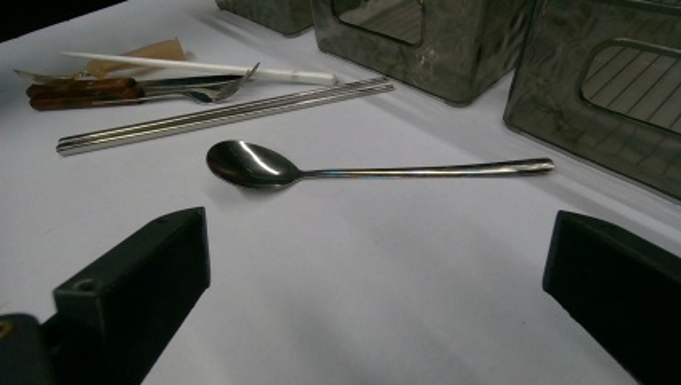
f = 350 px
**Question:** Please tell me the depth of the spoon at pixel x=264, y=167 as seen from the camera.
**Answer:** 193 mm

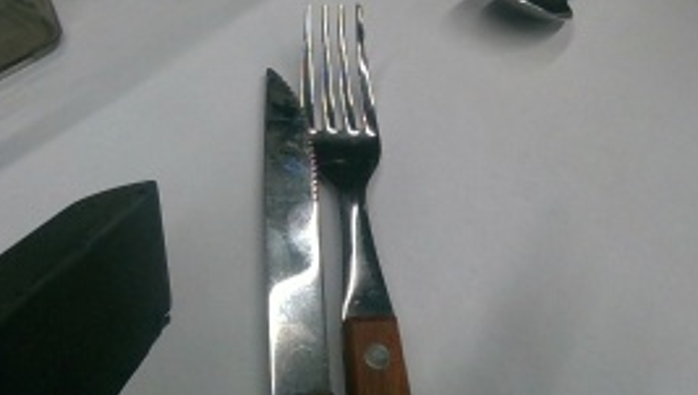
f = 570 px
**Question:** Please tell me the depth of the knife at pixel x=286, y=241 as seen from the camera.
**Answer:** 152 mm

